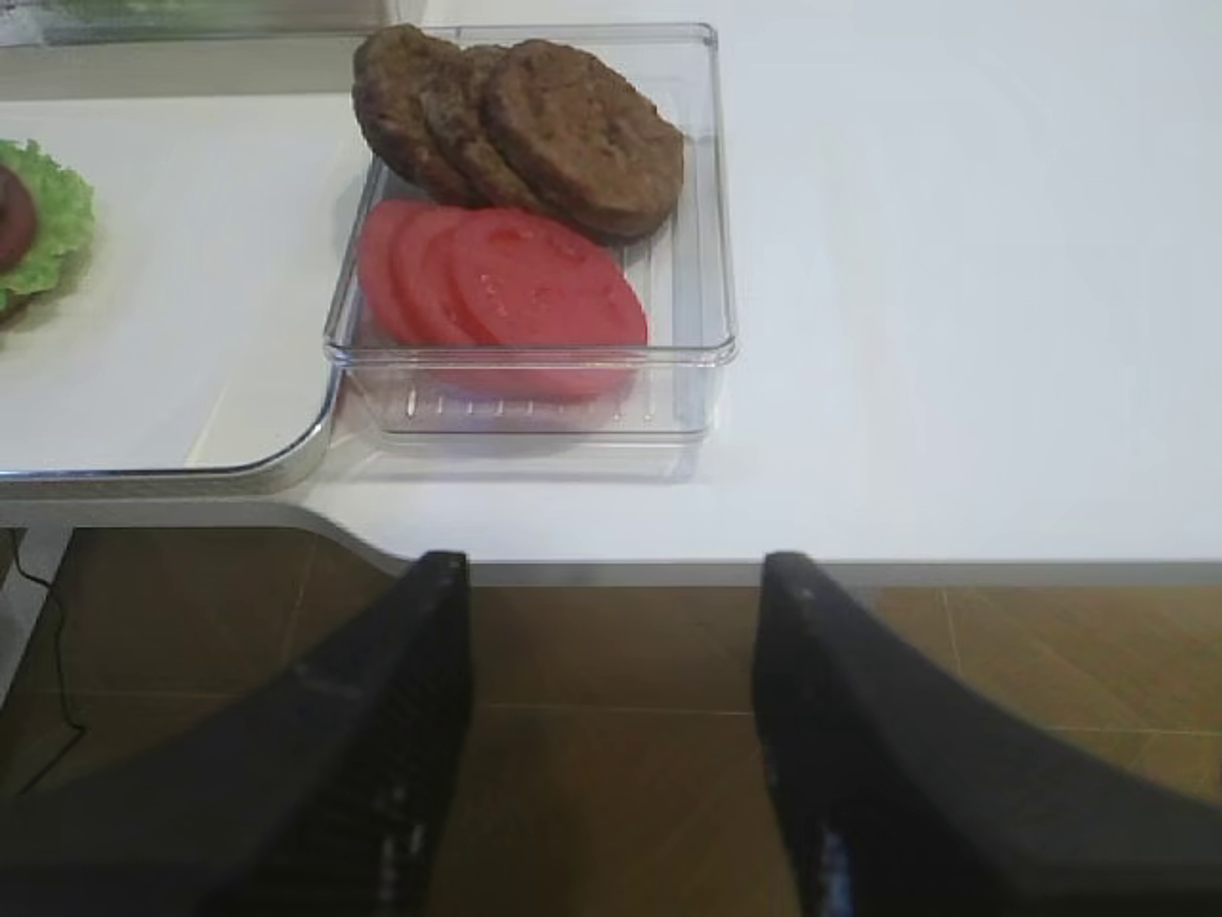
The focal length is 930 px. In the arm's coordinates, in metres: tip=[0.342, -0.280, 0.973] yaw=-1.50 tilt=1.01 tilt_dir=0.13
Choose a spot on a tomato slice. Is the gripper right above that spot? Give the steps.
Tomato slice: at (537, 285)
Spot straight below the gripper: (662, 873)
Offset right in the image ≈ -0.039 m
Offset up in the image ≈ 0.188 m
Image right, in the arm's axes = (cos(yaw), sin(yaw)) = (cos(-1.50), sin(-1.50)) = (0.071, -0.997)
Image up, in the arm's axes = (-sin(yaw), cos(yaw)) = (0.997, 0.071)
Move = offset right × image right + offset up × image up = -0.039 × (0.071, -0.997) + 0.188 × (0.997, 0.071) = (0.185, 0.052) m
Target = tip + move = (0.342, -0.280) + (0.185, 0.052) = (0.527, -0.228) m
Length of the move = √(0.185² + 0.052²) = 0.192 m
Lined up (within 0.02 m)? 0.192 ≥ 0.02, so no
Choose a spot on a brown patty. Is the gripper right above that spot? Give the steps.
Brown patty: at (587, 142)
Spot straight below the gripper: (662, 873)
Offset right in the image ≈ -0.022 m
Offset up in the image ≈ 0.259 m
Image right, in the arm's axes = (cos(yaw), sin(yaw)) = (cos(-1.50), sin(-1.50)) = (0.071, -0.997)
Image up, in the arm's axes = (-sin(yaw), cos(yaw)) = (0.997, 0.071)
Move = offset right × image right + offset up × image up = -0.022 × (0.071, -0.997) + 0.259 × (0.997, 0.071) = (0.257, 0.040) m
Target = tip + move = (0.342, -0.280) + (0.257, 0.040) = (0.599, -0.240) m
Length of the move = √(0.257² + 0.040²) = 0.260 m
Lined up (within 0.02 m)? 0.260 ≥ 0.02, so no
